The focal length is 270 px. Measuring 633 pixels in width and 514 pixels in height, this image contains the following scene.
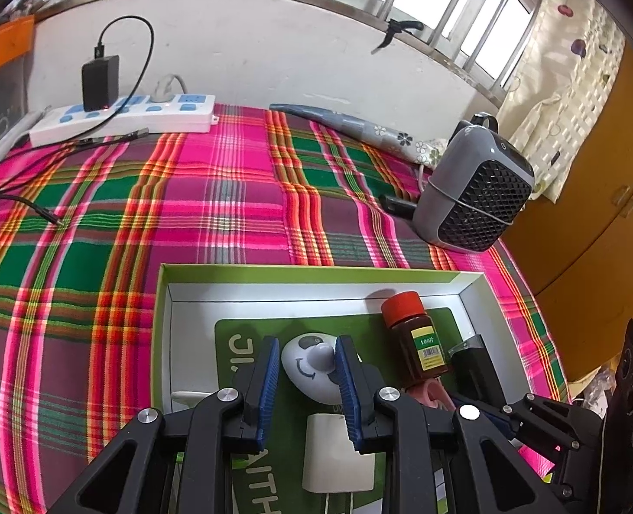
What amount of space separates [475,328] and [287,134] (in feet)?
1.00

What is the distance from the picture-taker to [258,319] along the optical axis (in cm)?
14.5

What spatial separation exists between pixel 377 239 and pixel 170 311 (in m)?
0.17

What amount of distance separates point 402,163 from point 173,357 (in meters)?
0.39

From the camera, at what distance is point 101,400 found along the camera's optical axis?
8.5 centimetres

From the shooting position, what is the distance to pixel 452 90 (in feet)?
1.67

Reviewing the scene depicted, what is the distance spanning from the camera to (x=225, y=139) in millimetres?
263

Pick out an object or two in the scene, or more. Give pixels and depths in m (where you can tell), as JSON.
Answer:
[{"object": "black adapter", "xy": [100, 83]}, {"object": "shallow box", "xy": [314, 279], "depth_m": 0.147}, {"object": "white charger plug", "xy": [340, 454], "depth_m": 0.095}, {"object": "red cap", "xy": [403, 309], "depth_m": 0.152}, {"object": "grey fan heater", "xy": [475, 197], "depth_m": 0.204}]

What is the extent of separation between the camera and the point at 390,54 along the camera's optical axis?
0.42 metres

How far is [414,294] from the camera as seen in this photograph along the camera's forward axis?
15.9 centimetres

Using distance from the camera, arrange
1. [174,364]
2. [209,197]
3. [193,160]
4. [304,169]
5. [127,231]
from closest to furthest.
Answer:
[174,364], [127,231], [209,197], [193,160], [304,169]

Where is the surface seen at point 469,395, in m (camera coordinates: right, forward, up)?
(0.109, 0.147, -0.095)

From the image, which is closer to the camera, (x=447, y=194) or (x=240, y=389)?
(x=240, y=389)

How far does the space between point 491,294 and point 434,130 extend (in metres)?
0.58

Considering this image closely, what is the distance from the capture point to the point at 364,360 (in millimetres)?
151

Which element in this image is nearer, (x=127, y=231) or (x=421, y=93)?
(x=127, y=231)

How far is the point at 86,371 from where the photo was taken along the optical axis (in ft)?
0.29

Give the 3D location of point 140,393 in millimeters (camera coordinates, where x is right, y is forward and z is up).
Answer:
(-86, 97, -66)
